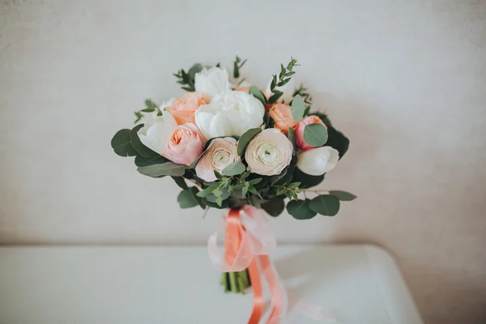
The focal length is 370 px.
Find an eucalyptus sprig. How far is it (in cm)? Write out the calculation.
Position in the image: (282, 79)
Edges: (268, 102), (294, 58)
Size in the image = sqrt((294 - 268)**2 + (102 - 58)**2) = 51 px
Physical size ~ 6.7 cm
Distance from the camera = focal length * physical size / size in the image = 370 * 6.7 / 51 = 48.6 cm
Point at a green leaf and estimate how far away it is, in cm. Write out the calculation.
Position in the image: (163, 170)
Edges: (137, 170), (185, 169)
Size in the image = sqrt((185 - 137)**2 + (170 - 169)**2) = 48 px
Physical size ~ 6.2 cm
Distance from the camera = focal length * physical size / size in the image = 370 * 6.2 / 48 = 47.8 cm
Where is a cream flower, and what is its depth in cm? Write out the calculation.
Position in the image: (230, 115)
Edges: (196, 123), (263, 107)
Size in the image = sqrt((263 - 196)**2 + (123 - 107)**2) = 69 px
Physical size ~ 8.9 cm
Distance from the camera = focal length * physical size / size in the image = 370 * 8.9 / 69 = 47.7 cm
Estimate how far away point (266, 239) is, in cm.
57.0
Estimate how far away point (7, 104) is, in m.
0.68
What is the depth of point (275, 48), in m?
0.63
